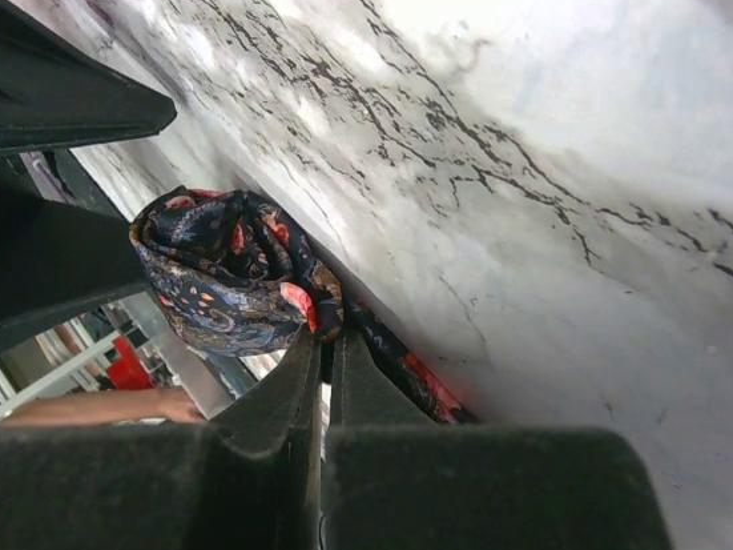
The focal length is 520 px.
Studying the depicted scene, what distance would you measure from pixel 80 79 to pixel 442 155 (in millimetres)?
113

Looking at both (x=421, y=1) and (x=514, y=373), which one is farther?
(x=514, y=373)

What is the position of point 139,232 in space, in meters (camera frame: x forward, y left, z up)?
(0.140, 0.062, 0.012)

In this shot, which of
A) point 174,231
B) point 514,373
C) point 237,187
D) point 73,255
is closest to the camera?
point 514,373

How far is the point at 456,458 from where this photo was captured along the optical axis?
3.3cm

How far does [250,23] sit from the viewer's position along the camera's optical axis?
4.06 inches

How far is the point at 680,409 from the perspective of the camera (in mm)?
78

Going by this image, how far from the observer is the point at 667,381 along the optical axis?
7.7 cm

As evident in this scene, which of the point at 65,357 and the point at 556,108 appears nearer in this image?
the point at 556,108

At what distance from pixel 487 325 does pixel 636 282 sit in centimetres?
3.6

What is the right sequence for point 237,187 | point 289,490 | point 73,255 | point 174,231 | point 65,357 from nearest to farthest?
point 289,490
point 174,231
point 237,187
point 73,255
point 65,357

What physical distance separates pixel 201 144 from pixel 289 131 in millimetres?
59

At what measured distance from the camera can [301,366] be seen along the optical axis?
0.350 feet

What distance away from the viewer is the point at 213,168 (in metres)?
0.17

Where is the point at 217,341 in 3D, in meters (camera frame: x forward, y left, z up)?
(0.150, 0.043, -0.019)

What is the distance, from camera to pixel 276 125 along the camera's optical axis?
0.393ft

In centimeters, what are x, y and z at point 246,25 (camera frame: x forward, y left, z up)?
(10.5, 2.5, 5.1)

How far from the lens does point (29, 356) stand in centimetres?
200.9

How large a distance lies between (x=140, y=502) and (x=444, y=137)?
66mm

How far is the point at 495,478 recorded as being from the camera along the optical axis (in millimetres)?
32

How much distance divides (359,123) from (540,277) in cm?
4.2

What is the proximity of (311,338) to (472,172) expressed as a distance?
63mm

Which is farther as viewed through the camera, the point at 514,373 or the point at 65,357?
the point at 65,357
